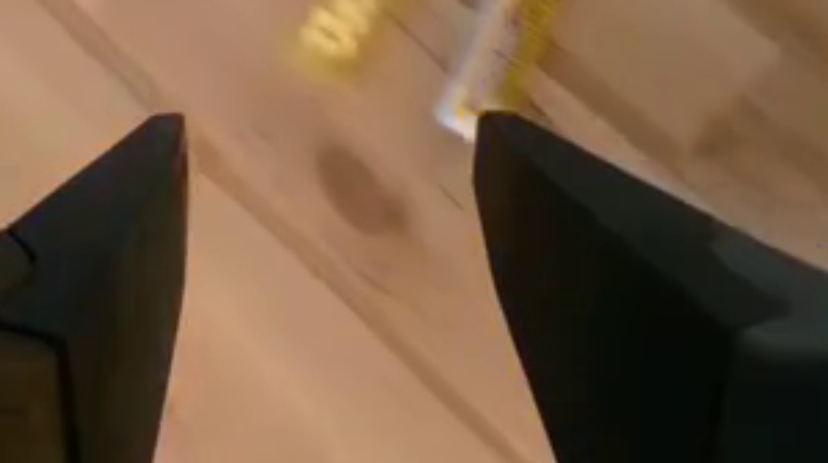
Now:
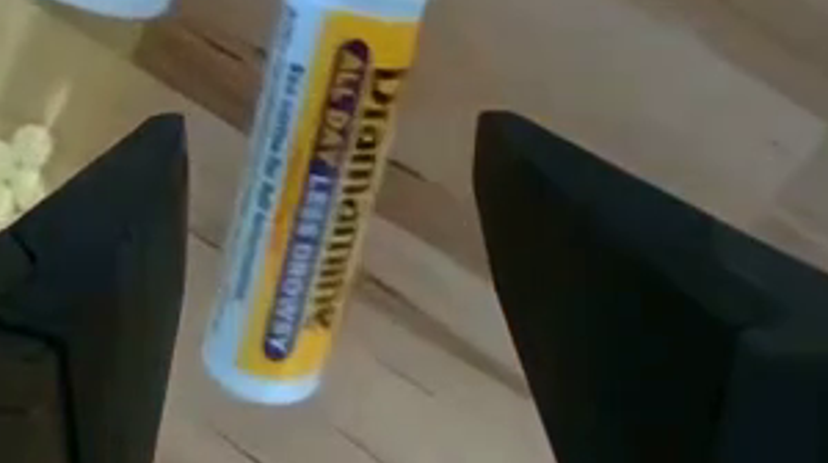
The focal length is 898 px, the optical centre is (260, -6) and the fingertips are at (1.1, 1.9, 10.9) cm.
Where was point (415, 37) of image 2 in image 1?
out of view
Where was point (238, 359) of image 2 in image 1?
[454, 110]
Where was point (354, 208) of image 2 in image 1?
[526, 46]
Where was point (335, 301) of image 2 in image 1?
[507, 92]
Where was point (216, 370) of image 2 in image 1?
[441, 116]
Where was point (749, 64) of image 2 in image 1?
[746, 14]
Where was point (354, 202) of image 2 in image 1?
[526, 44]
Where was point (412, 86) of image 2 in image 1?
out of view
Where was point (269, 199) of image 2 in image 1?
[483, 33]
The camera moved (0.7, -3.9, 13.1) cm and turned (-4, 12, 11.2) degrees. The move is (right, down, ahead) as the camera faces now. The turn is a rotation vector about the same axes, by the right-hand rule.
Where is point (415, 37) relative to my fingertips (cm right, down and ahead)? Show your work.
Same point in image 1: out of view, so can't triangulate
Depth ≈ 11.4 cm
Right of the camera = (x - centre x) · depth / focal length = (415 - 260) · 11.4 / 898 = 2.0 cm
Down from the camera = (y - centre y) · depth / focal length = (37 - (-6)) · 11.4 / 898 = 0.5 cm
From the fingertips = (right, down, depth) - fingertips = (2.0, 0.5, 11.4) - (1.1, 1.9, 10.9) = (0.9, -1.4, 0.5) cm
Between the fingers? maybe
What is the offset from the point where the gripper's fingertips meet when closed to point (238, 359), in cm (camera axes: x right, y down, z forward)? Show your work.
Same point in image 1: (454, 110)
Lens distortion: small
Without the rotation = (454, 110) rotated by (4, -12, -11.2) degrees = (276, 24)
Parallax in y = 24 - 359 = -335 px
Pixels from centre = 24 - (-6) = 30 px
Depth = (focal length · move down - pixels from centre · move ahead) / parallax = (898 · (-3.9) - 30 · 13.1) / (-335) = (-3502.2 - 393) / (-335) = -3895.2 / (-335) = 11.6 cm
Right of the camera = (x - centre x) · depth / focal length = (238 - 260) · 11.6 / 898 = -0.3 cm
Down from the camera = (y - centre y) · depth / focal length = (359 - (-6)) · 11.6 / 898 = 4.7 cm
From the fingertips = (right, down, depth) - fingertips = (-0.3, 4.7, 11.6) - (1.1, 1.9, 10.9) = (-1.4, 2.8, 0.7) cm
Between the fingers? no
